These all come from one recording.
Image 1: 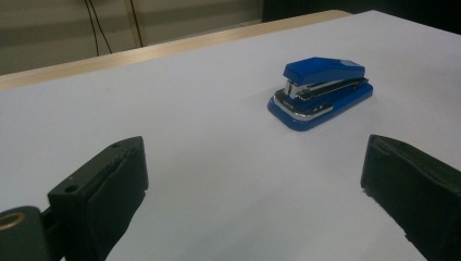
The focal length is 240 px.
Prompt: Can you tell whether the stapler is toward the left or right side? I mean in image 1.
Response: right

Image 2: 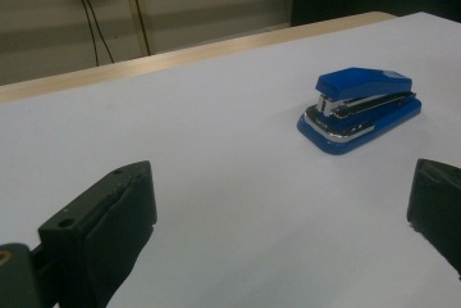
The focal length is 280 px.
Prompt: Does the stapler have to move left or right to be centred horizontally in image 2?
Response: left

